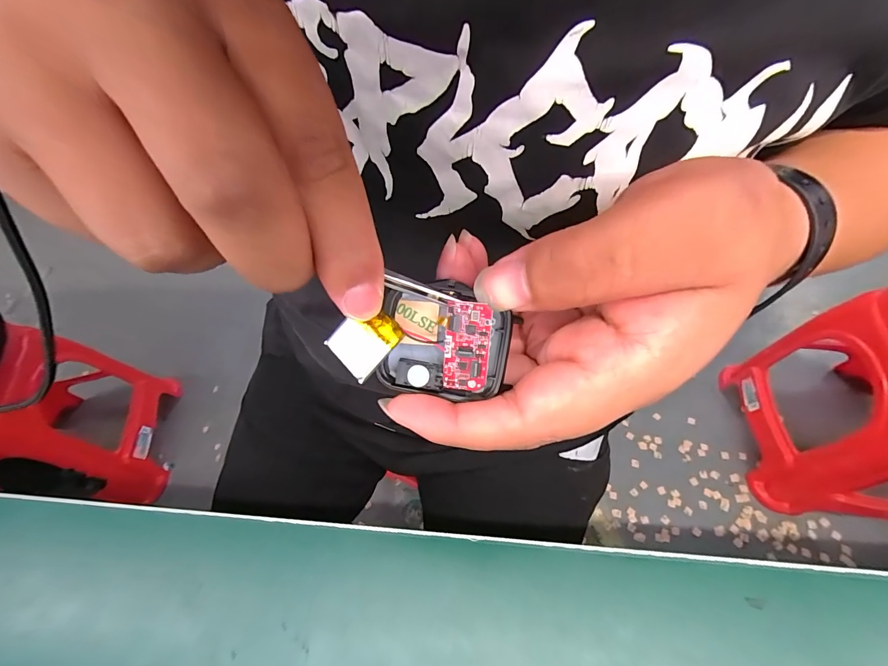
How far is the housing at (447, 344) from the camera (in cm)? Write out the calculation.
Edges: (382, 310), (512, 333)
Real span ≈ 4.5 cm
Span in the image = √((512 − 382)² + (333 − 310)²) = 132 px
Focal length ≈ 390 px
Depth = focal length × real span ÷ span in the image = 390 × 4.5 ÷ 132 = 13.3 cm
